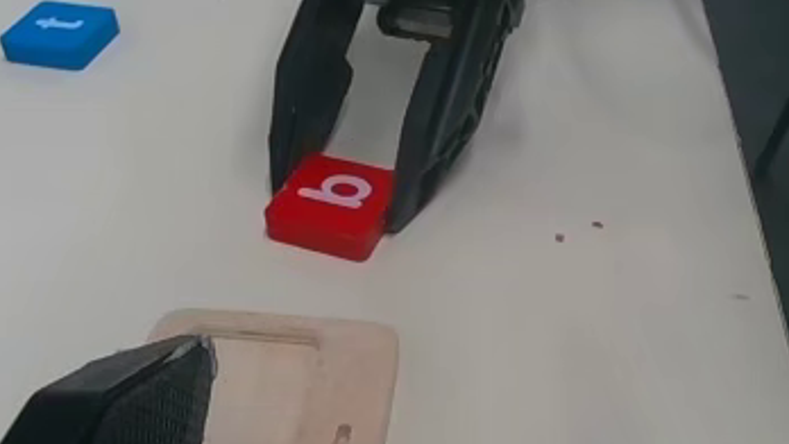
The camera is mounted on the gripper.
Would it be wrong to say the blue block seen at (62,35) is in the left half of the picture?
No

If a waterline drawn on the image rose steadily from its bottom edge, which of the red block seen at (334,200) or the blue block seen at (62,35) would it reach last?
The blue block

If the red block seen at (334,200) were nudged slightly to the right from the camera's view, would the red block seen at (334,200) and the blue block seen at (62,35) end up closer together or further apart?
Further apart

